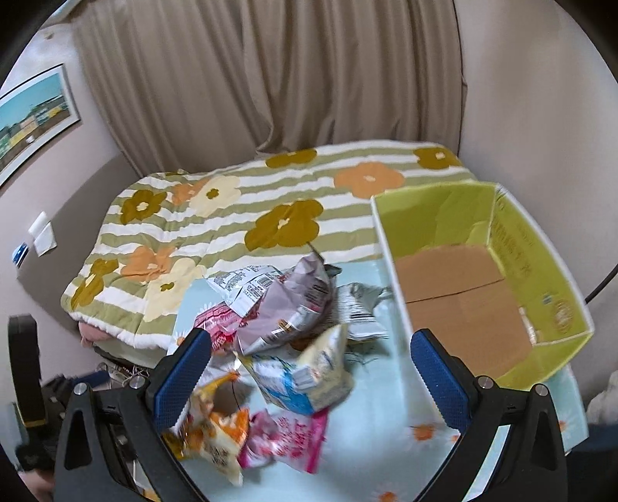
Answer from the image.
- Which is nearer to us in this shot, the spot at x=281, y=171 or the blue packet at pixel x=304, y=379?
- The blue packet at pixel x=304, y=379
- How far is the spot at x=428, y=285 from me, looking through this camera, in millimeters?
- About 350 millimeters
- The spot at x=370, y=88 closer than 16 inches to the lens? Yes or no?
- No
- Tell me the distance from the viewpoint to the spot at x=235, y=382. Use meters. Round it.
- About 0.31 meters
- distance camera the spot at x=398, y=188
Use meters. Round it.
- About 0.84 meters
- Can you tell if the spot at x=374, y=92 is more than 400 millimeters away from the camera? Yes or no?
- Yes
